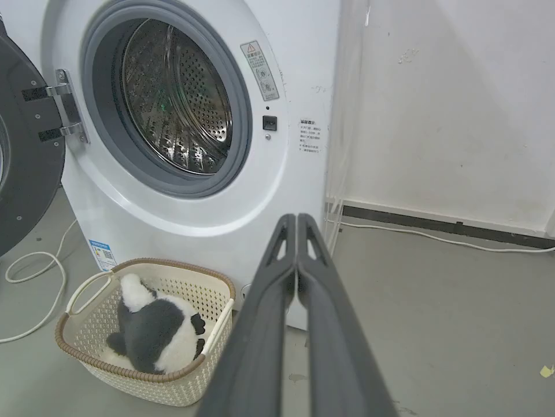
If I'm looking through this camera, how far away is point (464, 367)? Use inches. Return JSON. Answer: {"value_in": 22.9}
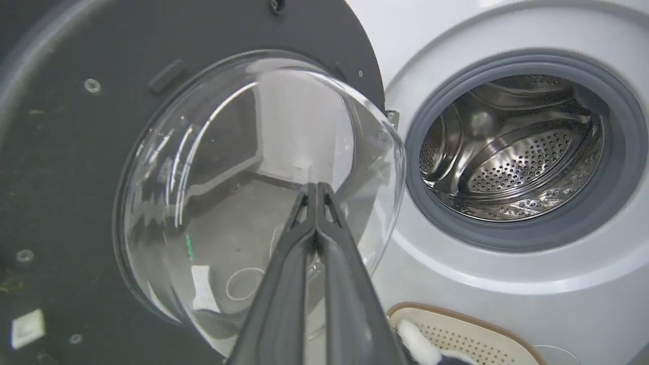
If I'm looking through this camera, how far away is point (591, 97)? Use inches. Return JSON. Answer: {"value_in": 12.9}
